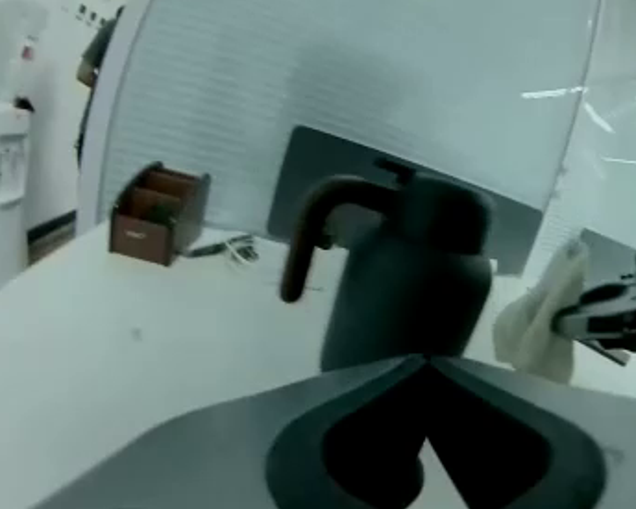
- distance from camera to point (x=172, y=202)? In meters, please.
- around 0.429 m
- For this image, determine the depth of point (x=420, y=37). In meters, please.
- around 0.514 m
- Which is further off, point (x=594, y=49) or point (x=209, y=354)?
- point (x=594, y=49)
